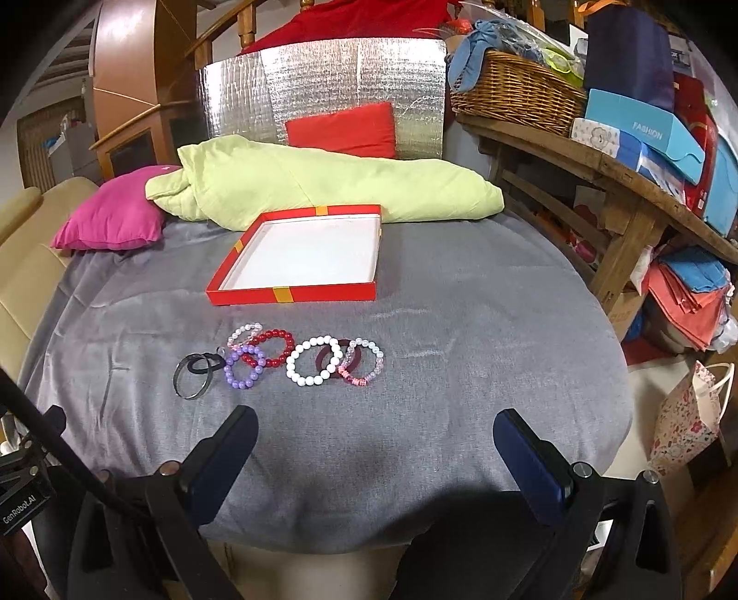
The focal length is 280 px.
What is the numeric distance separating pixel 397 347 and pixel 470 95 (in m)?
0.775

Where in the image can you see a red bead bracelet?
[275,345]

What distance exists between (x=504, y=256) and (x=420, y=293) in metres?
0.208

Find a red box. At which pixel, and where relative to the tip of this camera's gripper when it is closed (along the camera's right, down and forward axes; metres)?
[294, 293], offset (-0.109, -0.081, 0.249)

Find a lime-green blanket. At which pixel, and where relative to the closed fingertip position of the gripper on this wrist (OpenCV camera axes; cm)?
[318, 184], offset (-11.8, -33.2, 40.7)

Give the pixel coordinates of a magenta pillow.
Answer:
(112, 214)

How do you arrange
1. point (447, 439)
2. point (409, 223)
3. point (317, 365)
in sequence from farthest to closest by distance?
point (409, 223), point (317, 365), point (447, 439)

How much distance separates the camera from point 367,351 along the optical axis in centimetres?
32.4

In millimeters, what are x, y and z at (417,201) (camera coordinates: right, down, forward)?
(89, -254, 538)

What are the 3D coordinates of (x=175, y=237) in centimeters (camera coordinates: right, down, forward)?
(-52.6, -23.5, 59.2)

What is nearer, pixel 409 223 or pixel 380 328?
pixel 380 328

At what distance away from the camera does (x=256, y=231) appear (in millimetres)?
543

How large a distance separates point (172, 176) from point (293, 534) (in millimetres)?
783

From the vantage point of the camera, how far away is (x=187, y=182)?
1.675 ft

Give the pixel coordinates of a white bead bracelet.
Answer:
(313, 361)

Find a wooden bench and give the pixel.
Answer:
(599,175)

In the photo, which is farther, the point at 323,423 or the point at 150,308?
the point at 150,308

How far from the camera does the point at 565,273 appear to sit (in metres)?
0.452

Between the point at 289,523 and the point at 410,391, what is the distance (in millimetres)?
184

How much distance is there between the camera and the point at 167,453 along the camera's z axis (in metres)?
0.236

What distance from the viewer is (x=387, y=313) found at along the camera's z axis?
366mm

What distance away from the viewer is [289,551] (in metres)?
0.209

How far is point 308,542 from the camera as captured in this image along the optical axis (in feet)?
0.694
